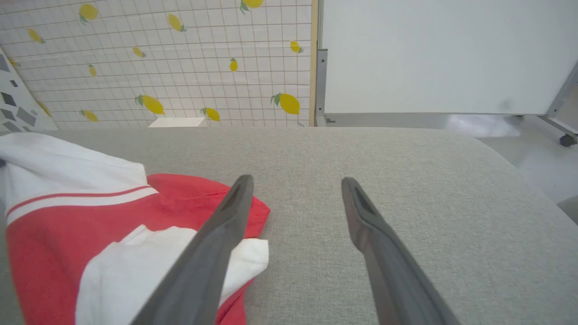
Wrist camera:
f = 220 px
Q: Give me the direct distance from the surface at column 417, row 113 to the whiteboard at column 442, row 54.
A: roughly 28.8 centimeters
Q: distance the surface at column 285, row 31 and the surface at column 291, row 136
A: roughly 53.7 centimeters
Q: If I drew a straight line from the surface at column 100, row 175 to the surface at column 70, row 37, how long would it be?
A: roughly 103.0 centimeters
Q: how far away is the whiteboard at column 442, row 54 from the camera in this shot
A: roughly 94.2 centimeters
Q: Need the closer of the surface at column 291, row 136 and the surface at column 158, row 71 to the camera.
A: the surface at column 291, row 136
